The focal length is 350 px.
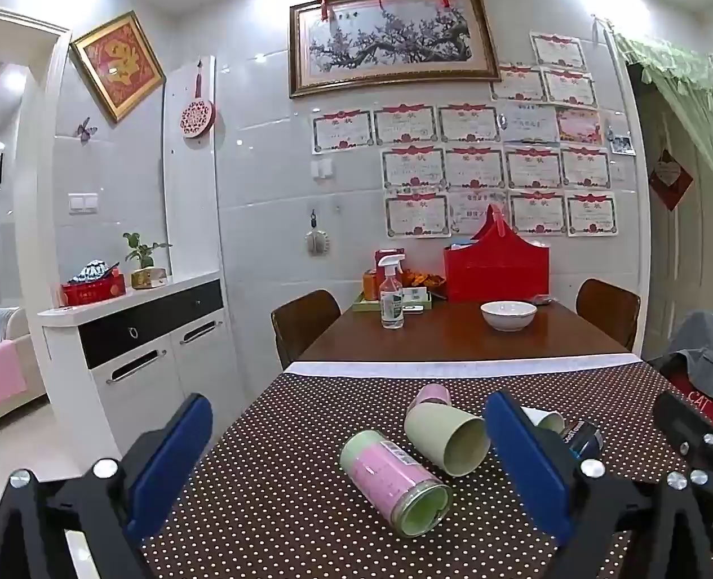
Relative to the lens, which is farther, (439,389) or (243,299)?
(243,299)

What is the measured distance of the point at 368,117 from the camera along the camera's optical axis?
144.2 centimetres

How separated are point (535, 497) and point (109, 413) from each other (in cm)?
129.7

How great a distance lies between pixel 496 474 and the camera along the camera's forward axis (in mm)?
374

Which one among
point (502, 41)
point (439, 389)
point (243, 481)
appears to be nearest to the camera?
point (243, 481)

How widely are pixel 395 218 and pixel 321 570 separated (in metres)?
1.40

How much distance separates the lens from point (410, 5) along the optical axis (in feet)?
4.15

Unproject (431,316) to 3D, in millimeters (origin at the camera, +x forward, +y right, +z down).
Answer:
(1144, 251, 89)

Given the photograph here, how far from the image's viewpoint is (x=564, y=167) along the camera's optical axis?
1302 mm

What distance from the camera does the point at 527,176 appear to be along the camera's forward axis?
1.35 metres

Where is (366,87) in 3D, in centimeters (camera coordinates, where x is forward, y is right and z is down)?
(141.2, 4.9, -93.5)

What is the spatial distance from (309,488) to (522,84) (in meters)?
1.70

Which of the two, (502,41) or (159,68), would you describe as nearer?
(502,41)

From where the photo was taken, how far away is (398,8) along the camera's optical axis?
4.194 feet

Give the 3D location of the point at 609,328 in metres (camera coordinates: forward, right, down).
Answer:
(0.974, 0.884, 0.126)

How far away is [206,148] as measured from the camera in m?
1.59

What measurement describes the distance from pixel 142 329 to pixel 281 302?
2.320 feet

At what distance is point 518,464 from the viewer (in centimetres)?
8.0

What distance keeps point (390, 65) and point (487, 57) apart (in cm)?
46.0

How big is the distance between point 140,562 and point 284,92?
179.6cm

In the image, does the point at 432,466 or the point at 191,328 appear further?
the point at 191,328

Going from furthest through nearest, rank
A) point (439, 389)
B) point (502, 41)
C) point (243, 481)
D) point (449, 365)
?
point (502, 41) > point (449, 365) > point (439, 389) > point (243, 481)

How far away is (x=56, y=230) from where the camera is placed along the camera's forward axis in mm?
1001
